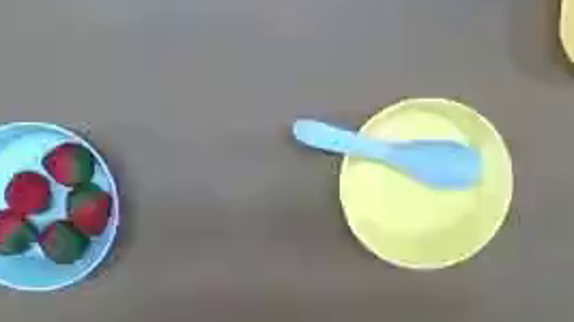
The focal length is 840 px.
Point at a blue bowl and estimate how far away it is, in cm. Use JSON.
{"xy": [9, 149], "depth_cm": 60.2}
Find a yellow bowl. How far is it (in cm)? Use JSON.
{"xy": [415, 226], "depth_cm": 61.5}
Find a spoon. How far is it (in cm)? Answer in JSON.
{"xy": [435, 162], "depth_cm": 59.1}
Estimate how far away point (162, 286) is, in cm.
62.7
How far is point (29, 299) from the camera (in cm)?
63.0
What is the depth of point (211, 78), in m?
0.608
